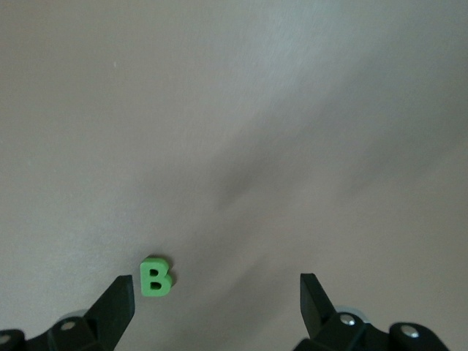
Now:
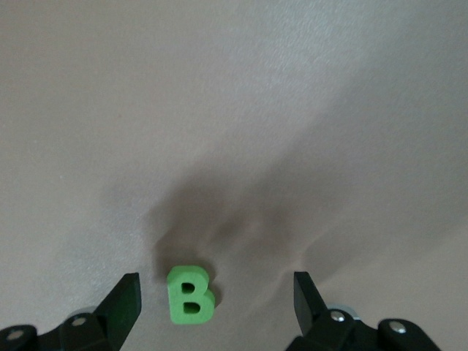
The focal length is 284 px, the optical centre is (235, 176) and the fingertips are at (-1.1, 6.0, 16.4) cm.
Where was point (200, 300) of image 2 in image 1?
[161, 281]
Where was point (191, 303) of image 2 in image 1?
[156, 283]
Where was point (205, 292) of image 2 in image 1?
[165, 276]
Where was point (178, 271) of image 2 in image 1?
[148, 261]
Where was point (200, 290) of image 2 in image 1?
[161, 274]
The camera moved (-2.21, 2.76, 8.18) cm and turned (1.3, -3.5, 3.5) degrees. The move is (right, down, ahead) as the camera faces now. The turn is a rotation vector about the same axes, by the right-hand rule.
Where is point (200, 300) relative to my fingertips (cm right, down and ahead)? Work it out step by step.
Match in image 1: (161, 281)
Lens distortion: small, but there's too little parallax to triangulate reliably
Estimated depth ≈ 14.9 cm
Right of the camera = (x - centre x) * depth / focal length = (200 - 235) * 14.9 / 284 = -1.8 cm
Down from the camera = (y - centre y) * depth / focal length = (300 - 176) * 14.9 / 284 = 6.5 cm
Offset = (right, down, depth) - fingertips = (-1.8, 6.5, 14.9) - (-1.1, 6.0, 16.4) = (-0.7, 0.5, -1.5) cm
Would closing now pinch that exact spot? yes
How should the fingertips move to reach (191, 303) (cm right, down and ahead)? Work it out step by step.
Match in image 1: (156, 283)
Lens distortion: small, but there's too little parallax to triangulate reliably
Estimated depth ≈ 15.5 cm
Right of the camera = (x - centre x) * depth / focal length = (191 - 235) * 15.5 / 284 = -2.4 cm
Down from the camera = (y - centre y) * depth / focal length = (303 - 176) * 15.5 / 284 = 6.9 cm
Offset = (right, down, depth) - fingertips = (-2.4, 6.9, 15.5) - (-1.1, 6.0, 16.4) = (-1.3, 0.9, -0.9) cm
Would closing now pinch that exact spot? yes
